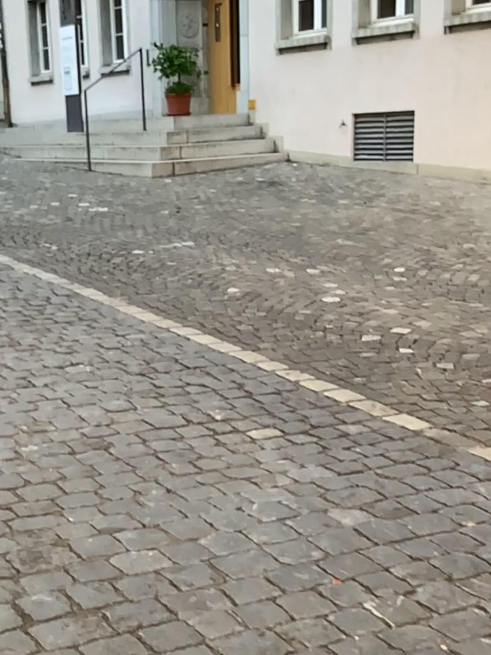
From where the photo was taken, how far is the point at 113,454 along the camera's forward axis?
3923 mm

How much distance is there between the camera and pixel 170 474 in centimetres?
375

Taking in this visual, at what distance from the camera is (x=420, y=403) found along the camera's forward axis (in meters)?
4.78

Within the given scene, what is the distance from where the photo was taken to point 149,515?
133 inches

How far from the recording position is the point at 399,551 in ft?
10.7

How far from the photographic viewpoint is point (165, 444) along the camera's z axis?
4070mm
